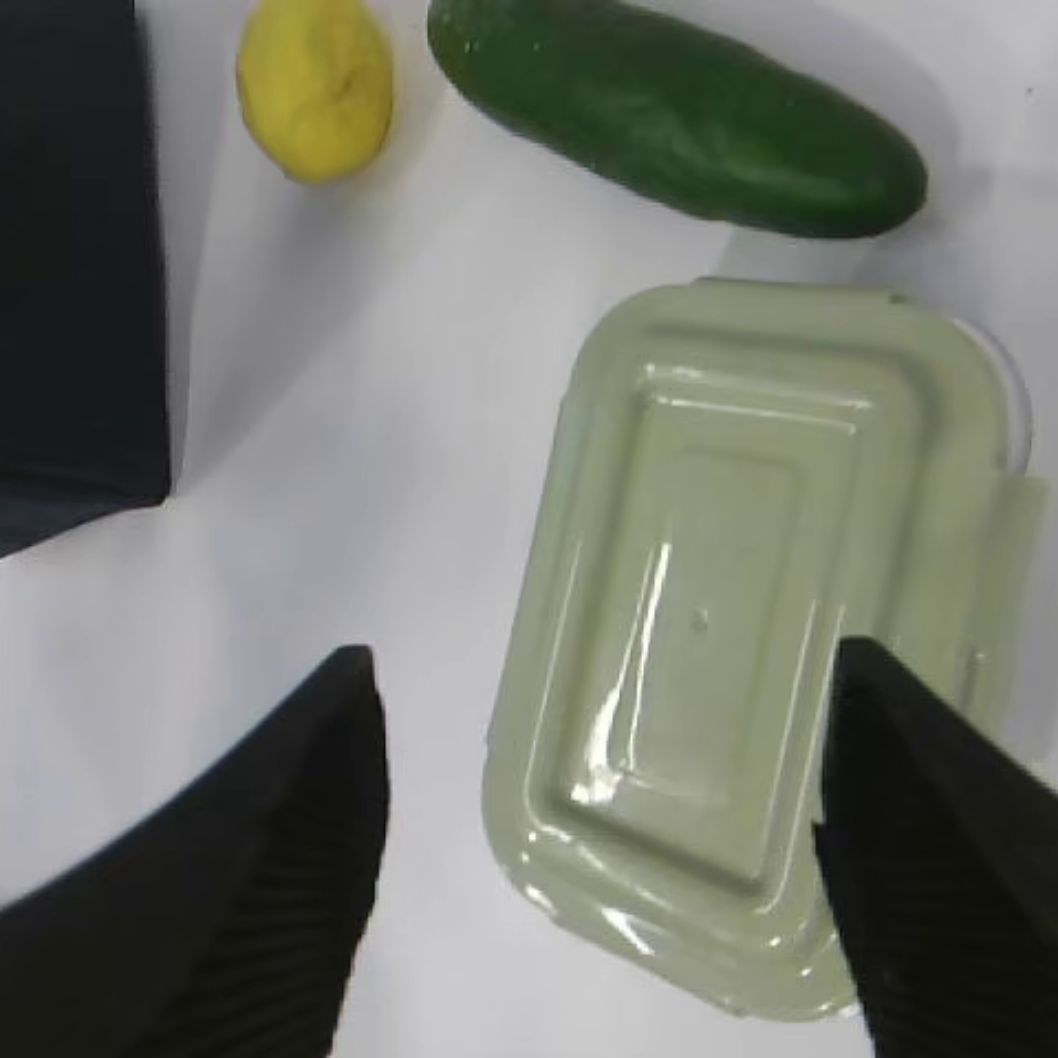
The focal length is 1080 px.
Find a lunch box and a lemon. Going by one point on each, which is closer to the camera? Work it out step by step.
Lunch box: pixel (765, 640), depth: about 21.7 cm
Lemon: pixel (314, 82), depth: about 34.9 cm
Compare the depths: 21.7 < 34.9
Answer: lunch box
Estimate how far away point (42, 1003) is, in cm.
5.9
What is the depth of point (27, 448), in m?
0.375
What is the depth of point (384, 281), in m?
0.375
